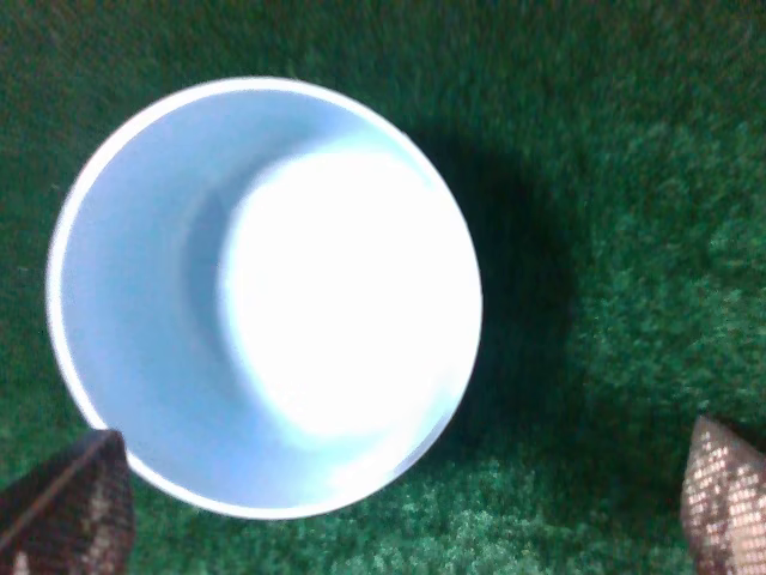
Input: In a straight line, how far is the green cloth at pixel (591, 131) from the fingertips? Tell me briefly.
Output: Measured at the fingertips, my distance to the green cloth at pixel (591, 131) is 14.5 centimeters.
